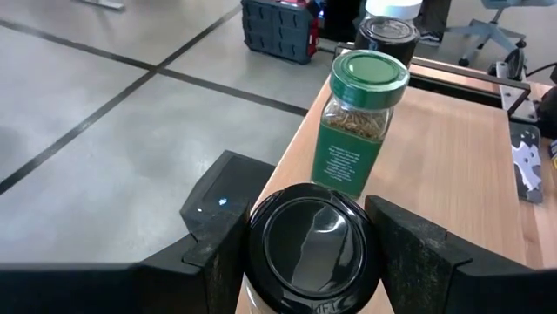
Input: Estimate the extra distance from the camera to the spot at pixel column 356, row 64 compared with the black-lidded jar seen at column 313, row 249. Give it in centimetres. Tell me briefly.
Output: I'd say 7.5 cm.
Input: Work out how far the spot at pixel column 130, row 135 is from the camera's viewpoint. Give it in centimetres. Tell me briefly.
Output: Somewhere near 146.3 cm.
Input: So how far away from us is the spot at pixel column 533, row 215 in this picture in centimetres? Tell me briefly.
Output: I'd say 38.7 cm.
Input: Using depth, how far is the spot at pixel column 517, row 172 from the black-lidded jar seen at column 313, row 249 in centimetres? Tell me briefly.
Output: Around 48.4 cm.
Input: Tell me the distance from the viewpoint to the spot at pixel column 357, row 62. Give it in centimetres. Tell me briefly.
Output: 16.6 cm, roughly.
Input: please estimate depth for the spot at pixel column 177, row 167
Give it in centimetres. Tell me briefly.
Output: 133.2 cm from the camera.
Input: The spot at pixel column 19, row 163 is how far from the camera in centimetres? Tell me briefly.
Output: Depth: 133.0 cm.
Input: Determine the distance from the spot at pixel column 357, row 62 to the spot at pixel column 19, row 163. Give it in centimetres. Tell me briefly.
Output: approx 173.8 cm
